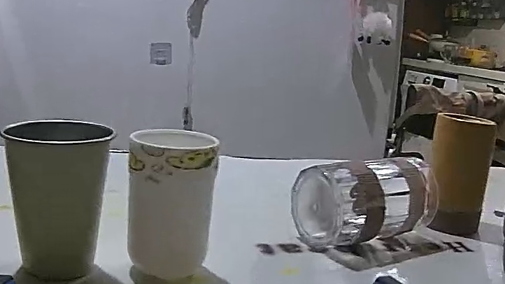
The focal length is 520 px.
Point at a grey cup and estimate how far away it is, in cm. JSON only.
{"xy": [54, 161], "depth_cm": 34.3}
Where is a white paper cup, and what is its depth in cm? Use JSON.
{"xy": [174, 167], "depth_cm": 35.8}
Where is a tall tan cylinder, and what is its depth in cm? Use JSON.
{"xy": [461, 138], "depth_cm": 49.9}
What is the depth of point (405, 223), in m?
0.469
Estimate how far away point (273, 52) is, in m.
1.398
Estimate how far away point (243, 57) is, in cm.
139.5
